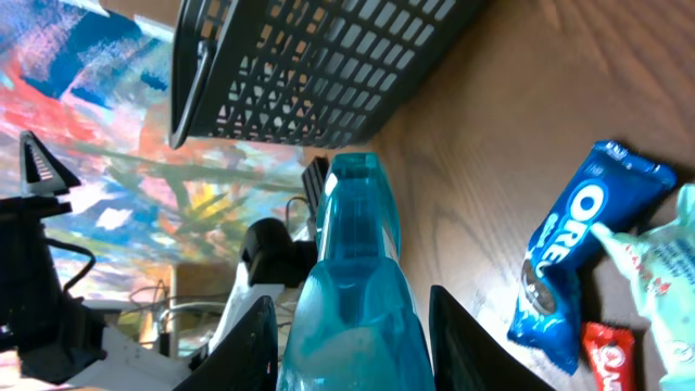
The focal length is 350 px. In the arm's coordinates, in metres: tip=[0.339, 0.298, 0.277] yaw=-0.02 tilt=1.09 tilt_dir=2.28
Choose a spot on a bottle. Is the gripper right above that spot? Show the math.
Bottle: at (355, 349)
Spot straight below the gripper: (636, 311)
Offset right in the picture ≈ 0.022 m, ignoring height (the point only appears left of the landing spot because of the viewpoint)
Offset up in the picture ≈ -0.003 m
Picture right, in the arm's axes = (cos(yaw), sin(yaw)) = (cos(-0.02), sin(-0.02)) = (1.000, -0.020)
Picture up, in the arm's axes = (-sin(yaw), cos(yaw)) = (0.020, 1.000)
Move = offset right * picture right + offset up * picture up = 0.022 * (1.000, -0.020) + (-0.003) * (0.020, 1.000) = (0.022, -0.003) m
Target = tip + move = (0.339, 0.298) + (0.022, -0.003) = (0.361, 0.295) m
Length of the move = sqrt(0.022^2 + (-0.003)^2) = 0.022 m
Lined up (within 0.02 m)? 0.022 >= 0.02, so no
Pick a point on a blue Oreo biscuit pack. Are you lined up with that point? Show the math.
Blue Oreo biscuit pack: at (621, 183)
Spot straight below the gripper: (636, 311)
Offset right in the picture ≈ 0.008 m, ignoring height (the point only appears left of the landing spot because of the viewpoint)
Offset up in the picture ≈ 0.093 m
Picture right, in the arm's axes = (cos(yaw), sin(yaw)) = (cos(-0.02), sin(-0.02)) = (1.000, -0.020)
Picture up, in the arm's axes = (-sin(yaw), cos(yaw)) = (0.020, 1.000)
Move = offset right * picture right + offset up * picture up = 0.008 * (1.000, -0.020) + 0.093 * (0.020, 1.000) = (0.010, 0.093) m
Target = tip + move = (0.339, 0.298) + (0.010, 0.093) = (0.349, 0.391) m
Length of the move = sqrt(0.010^2 + 0.093^2) = 0.094 m
Lined up (within 0.02 m)? 0.094 >= 0.02, so no
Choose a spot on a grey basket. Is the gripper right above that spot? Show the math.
Grey basket: at (298, 71)
Spot straight below the gripper: (636, 311)
Offset right in the picture ≈ -0.222 m
Offset up in the picture ≈ 0.253 m
Picture right, in the arm's axes = (cos(yaw), sin(yaw)) = (cos(-0.02), sin(-0.02)) = (1.000, -0.020)
Picture up, in the arm's axes = (-sin(yaw), cos(yaw)) = (0.020, 1.000)
Move = offset right * picture right + offset up * picture up = -0.222 * (1.000, -0.020) + 0.253 * (0.020, 1.000) = (-0.217, 0.257) m
Target = tip + move = (0.339, 0.298) + (-0.217, 0.257) = (0.122, 0.555) m
Length of the move = sqrt((-0.217)^2 + 0.257^2) = 0.336 m
Lined up (within 0.02 m)? 0.336 >= 0.02, so no
